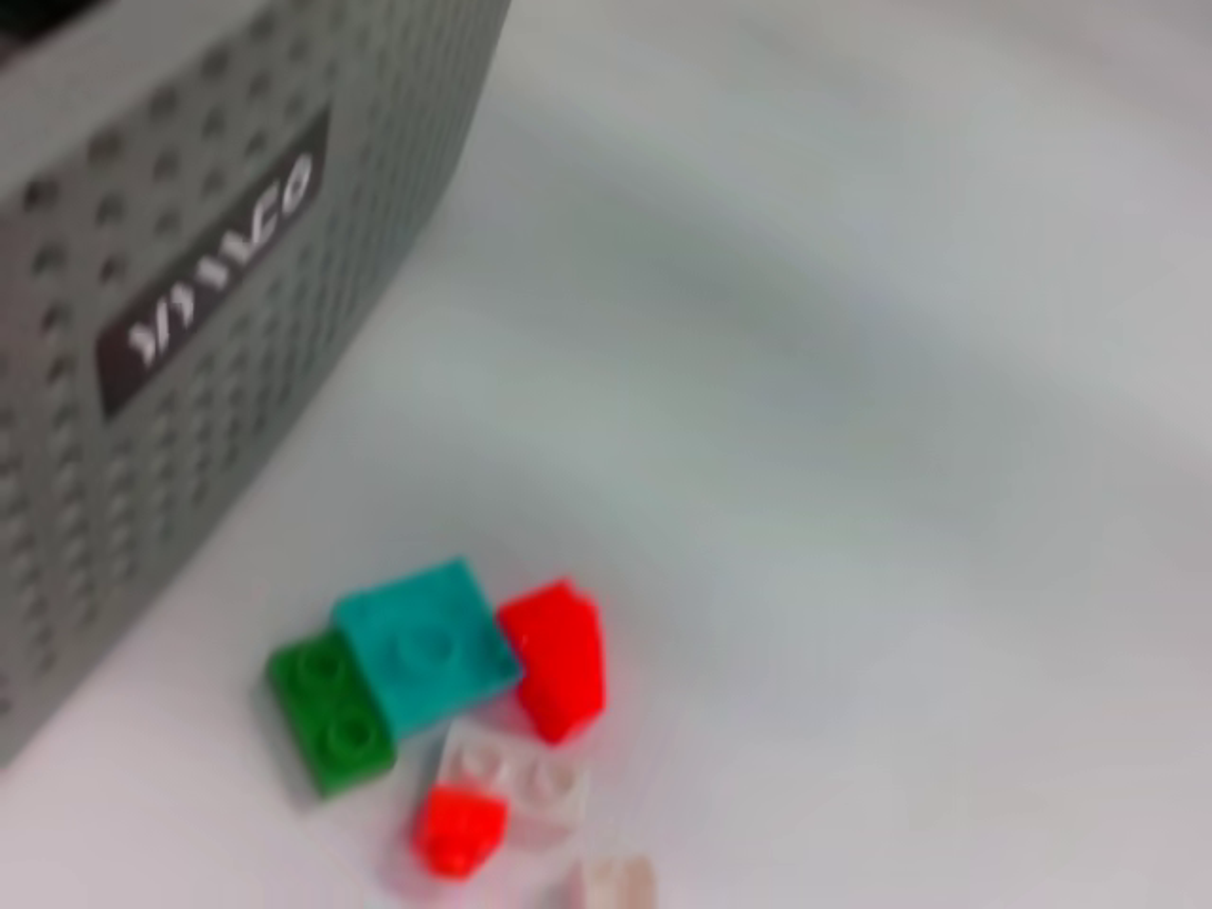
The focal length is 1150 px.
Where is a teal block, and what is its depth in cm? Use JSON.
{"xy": [427, 650], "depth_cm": 24.3}
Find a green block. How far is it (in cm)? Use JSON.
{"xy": [332, 711], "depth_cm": 23.0}
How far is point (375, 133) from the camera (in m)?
0.209
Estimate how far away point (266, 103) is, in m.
0.155
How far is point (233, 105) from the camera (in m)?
0.146
